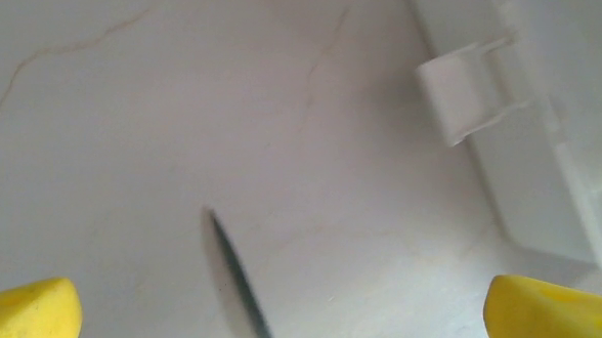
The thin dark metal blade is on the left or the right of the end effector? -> That's left.
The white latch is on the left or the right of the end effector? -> That's right.
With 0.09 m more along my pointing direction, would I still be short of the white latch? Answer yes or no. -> yes
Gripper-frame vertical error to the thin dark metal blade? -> Move 0.11 m down.
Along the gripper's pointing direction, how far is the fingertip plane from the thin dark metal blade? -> 0.09 m more.
